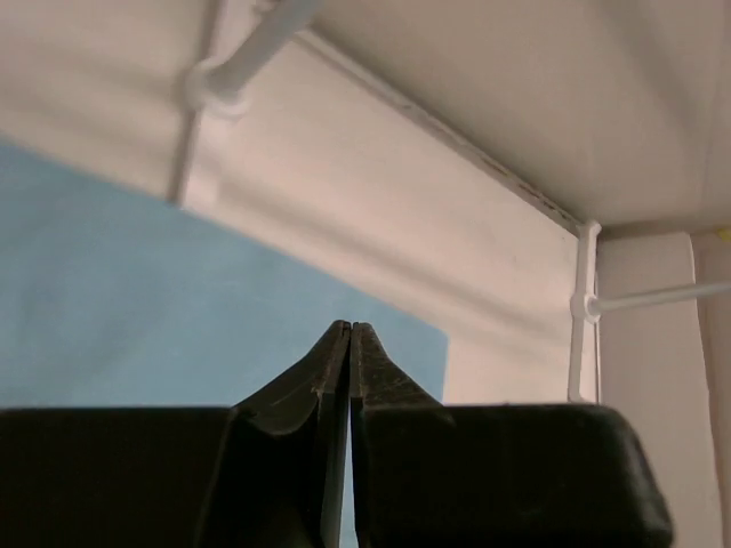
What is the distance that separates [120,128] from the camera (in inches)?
14.42

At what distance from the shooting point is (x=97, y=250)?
334 millimetres

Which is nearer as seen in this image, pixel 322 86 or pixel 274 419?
pixel 274 419

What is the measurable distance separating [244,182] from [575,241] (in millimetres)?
670

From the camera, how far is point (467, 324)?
1.999 feet

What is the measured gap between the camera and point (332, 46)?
53.9cm

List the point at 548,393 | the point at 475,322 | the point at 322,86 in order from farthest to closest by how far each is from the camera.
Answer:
the point at 548,393
the point at 475,322
the point at 322,86

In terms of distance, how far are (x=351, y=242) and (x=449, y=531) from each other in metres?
0.478

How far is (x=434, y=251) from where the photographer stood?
59.1 centimetres

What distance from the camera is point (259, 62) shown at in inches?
13.97

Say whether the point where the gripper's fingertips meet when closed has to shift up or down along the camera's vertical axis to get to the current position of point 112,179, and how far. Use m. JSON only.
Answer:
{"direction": "up", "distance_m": 0.097}

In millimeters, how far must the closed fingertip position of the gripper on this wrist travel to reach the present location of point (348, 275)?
344

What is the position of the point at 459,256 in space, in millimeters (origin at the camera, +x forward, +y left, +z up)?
(624, -127, 34)

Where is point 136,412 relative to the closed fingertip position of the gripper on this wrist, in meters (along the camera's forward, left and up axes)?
(-0.115, 0.012, 0.006)

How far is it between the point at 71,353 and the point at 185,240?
11.9cm

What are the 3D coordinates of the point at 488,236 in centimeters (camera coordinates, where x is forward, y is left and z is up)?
(67.5, -18.1, 6.6)

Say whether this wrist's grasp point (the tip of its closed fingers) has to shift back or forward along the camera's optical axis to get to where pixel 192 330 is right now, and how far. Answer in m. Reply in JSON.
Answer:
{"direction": "forward", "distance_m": 0.218}

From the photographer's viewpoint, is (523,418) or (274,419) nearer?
(523,418)

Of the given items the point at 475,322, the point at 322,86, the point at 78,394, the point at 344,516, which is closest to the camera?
the point at 344,516

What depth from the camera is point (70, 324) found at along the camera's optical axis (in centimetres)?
31.7

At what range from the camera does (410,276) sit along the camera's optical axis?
21.81 inches

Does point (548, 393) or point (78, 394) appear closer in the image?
point (78, 394)

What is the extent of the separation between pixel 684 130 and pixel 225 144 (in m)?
0.654

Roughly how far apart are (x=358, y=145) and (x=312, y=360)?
18.33 inches

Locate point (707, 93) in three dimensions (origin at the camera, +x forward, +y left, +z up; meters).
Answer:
(0.584, -0.447, 0.248)

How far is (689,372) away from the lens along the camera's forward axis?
2.611 feet

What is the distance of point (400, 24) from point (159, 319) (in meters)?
0.427
